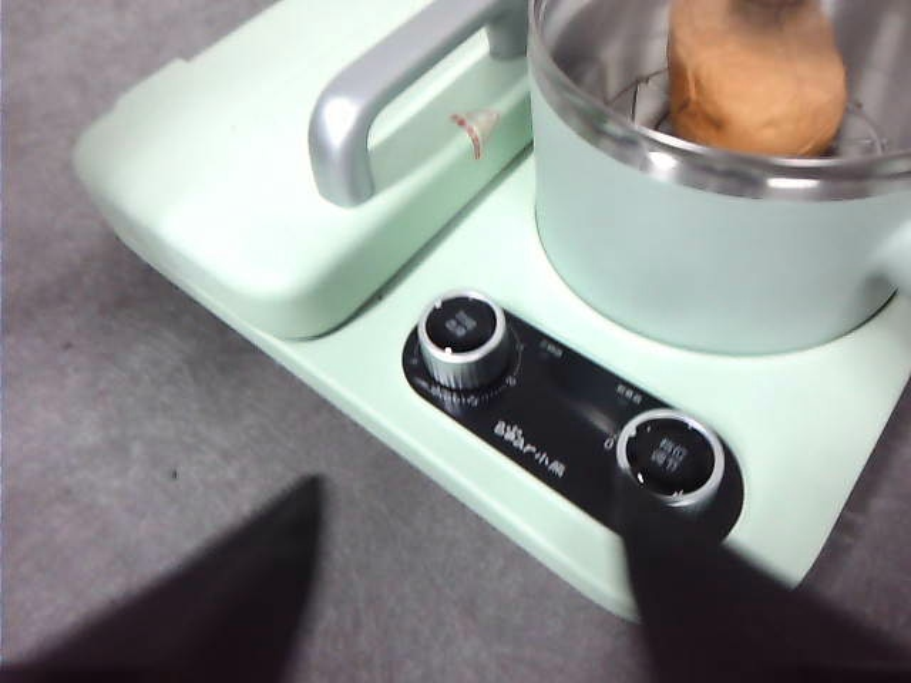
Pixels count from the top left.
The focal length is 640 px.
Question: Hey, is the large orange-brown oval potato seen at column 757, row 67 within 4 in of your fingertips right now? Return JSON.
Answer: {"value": false}

